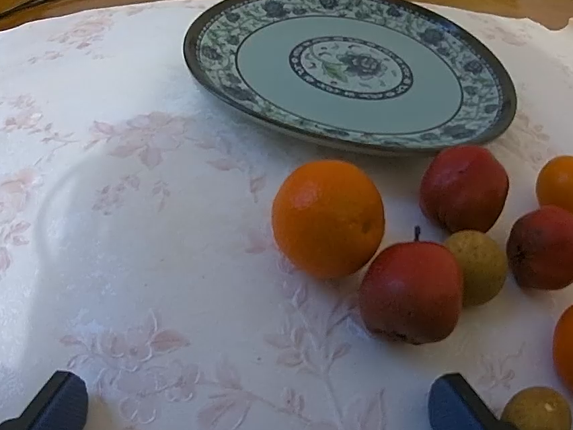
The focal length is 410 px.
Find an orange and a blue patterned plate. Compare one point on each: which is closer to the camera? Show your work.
Orange: at (327, 213), depth ≈ 11.3 cm
Blue patterned plate: at (361, 70), depth ≈ 19.9 cm
Comparison: 11.3 < 19.9
Answer: orange
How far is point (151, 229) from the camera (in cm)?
14.4
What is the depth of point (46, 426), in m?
0.082
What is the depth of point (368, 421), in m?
0.105
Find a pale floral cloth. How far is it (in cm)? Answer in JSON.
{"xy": [77, 210], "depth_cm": 15.0}
